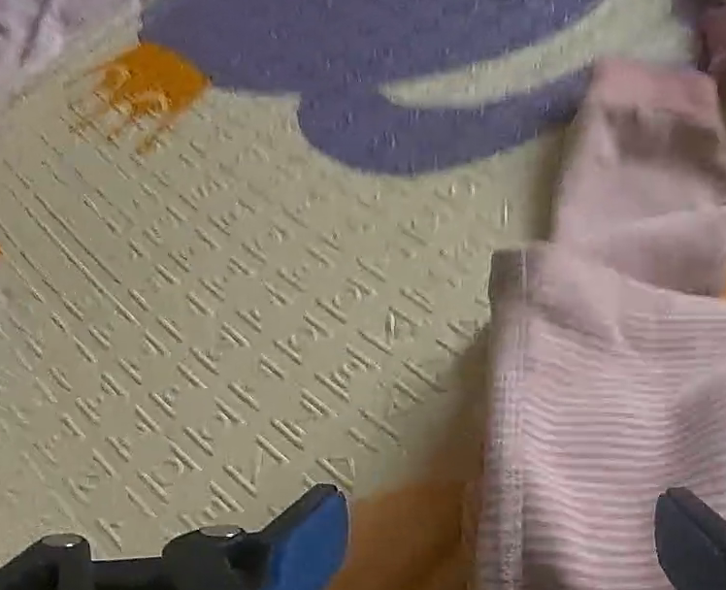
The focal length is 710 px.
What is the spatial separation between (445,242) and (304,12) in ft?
0.680

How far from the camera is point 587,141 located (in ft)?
1.117

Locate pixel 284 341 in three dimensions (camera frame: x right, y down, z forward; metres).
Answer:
(-0.032, 0.019, 0.299)

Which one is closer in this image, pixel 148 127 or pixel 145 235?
pixel 145 235

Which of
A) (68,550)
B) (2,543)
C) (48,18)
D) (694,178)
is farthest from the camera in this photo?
(48,18)

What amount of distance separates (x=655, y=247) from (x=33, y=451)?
276 millimetres

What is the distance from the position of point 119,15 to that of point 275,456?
1.204ft

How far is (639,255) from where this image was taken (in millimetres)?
278

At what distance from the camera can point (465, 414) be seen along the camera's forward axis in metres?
0.272

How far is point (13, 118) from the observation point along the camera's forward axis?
424 millimetres

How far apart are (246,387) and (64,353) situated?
0.092 m

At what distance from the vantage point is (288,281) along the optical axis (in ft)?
1.040

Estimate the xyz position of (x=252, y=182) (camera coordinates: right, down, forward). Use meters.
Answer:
(-0.055, -0.055, 0.353)

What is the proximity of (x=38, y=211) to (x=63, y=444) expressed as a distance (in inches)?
5.69

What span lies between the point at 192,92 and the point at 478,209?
0.186 m

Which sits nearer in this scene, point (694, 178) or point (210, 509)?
point (210, 509)

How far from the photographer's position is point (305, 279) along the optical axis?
0.317 m

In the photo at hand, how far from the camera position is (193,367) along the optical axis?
0.978ft

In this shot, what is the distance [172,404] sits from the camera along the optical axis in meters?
0.289

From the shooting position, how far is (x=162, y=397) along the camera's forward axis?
292 millimetres

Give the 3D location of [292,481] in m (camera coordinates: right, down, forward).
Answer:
(-0.027, 0.069, 0.264)

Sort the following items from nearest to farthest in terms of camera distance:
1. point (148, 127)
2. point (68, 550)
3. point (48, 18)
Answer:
point (68, 550) < point (148, 127) < point (48, 18)

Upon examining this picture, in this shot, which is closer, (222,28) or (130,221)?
(130,221)
